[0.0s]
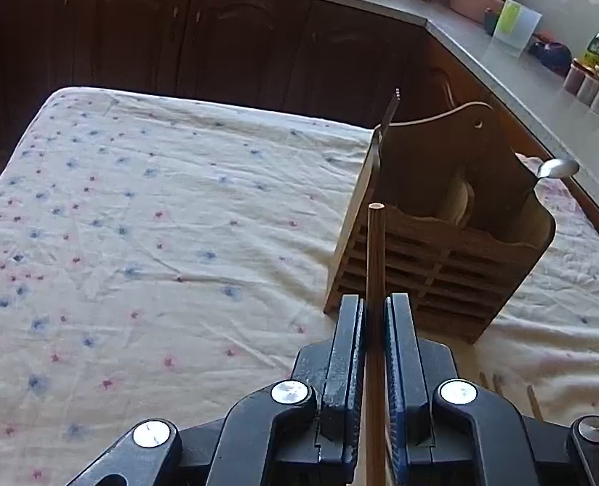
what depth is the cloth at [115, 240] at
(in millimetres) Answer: Looks like 370 millimetres.
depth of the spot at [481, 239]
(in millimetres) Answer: That's 301 millimetres.
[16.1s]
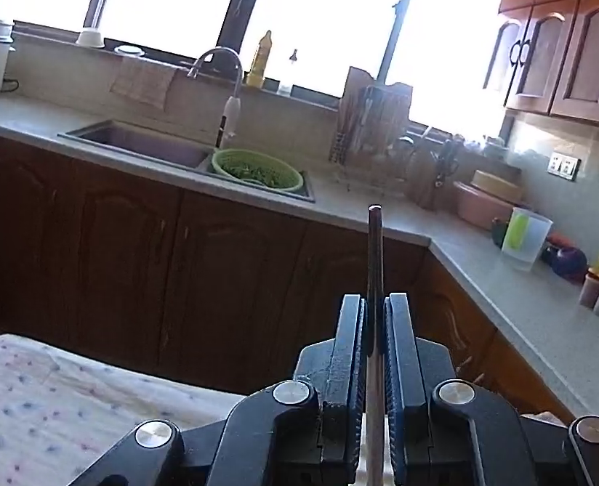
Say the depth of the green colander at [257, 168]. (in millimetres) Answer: Looks like 1421 millimetres.
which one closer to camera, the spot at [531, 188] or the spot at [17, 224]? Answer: The nearer one is the spot at [17, 224].
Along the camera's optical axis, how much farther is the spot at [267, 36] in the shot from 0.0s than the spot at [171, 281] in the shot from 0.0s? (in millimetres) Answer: I'd say 879 millimetres.
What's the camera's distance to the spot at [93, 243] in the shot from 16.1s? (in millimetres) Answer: I'd say 1235 millimetres.
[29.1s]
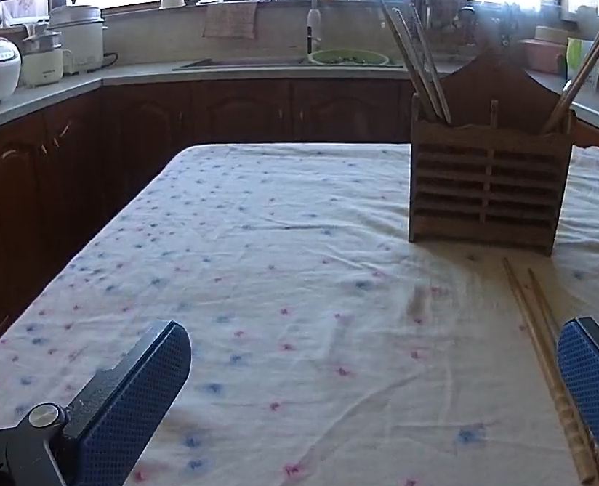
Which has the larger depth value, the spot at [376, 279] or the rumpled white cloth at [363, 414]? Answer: The spot at [376, 279], I'd say.
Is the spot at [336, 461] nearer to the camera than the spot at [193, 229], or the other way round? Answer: Closer: the spot at [336, 461]
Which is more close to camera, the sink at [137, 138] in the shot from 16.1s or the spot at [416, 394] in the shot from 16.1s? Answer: The spot at [416, 394] in the shot from 16.1s, by the look of it.
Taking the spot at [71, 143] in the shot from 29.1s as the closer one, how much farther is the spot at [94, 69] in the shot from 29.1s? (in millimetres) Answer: It's 415 millimetres deeper.
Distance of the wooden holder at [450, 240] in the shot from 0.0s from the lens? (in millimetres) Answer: Around 305 millimetres.
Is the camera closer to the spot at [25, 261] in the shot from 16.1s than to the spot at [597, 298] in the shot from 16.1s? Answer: no
